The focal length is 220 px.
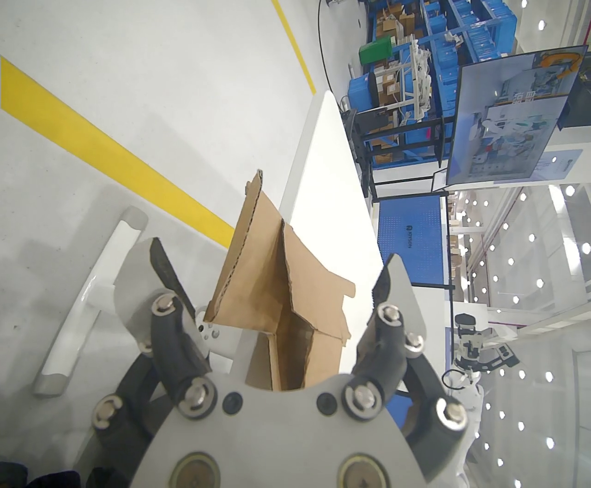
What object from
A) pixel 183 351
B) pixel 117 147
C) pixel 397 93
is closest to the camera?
pixel 183 351

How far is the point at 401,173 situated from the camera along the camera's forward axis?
323.5cm

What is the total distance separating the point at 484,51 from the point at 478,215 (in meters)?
3.096

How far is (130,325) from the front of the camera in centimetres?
7.7

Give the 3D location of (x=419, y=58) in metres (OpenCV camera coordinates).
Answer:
(1.425, -1.974, 2.153)

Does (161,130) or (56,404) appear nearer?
(56,404)

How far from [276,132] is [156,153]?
31.19 inches

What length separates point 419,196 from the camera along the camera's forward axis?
3.547 m

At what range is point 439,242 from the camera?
3.197 m

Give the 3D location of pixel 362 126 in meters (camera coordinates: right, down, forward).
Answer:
(0.824, -1.253, 2.243)

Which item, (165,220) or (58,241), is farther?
(165,220)

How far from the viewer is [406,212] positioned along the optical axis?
142.76 inches

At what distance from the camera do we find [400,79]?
266.0 centimetres

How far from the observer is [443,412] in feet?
0.200

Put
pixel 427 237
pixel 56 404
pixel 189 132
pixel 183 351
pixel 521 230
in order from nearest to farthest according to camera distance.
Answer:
pixel 183 351 < pixel 56 404 < pixel 189 132 < pixel 427 237 < pixel 521 230

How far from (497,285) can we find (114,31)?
6.312 metres

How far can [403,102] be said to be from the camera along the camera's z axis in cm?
227.2

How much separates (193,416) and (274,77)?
157.9 centimetres

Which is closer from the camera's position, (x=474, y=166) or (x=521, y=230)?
(x=474, y=166)

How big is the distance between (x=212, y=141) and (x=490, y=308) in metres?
5.645

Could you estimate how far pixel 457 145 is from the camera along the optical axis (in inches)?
79.83

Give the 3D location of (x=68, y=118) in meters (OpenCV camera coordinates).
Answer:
(-0.512, -0.307, 0.484)

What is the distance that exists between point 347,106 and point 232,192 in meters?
2.325
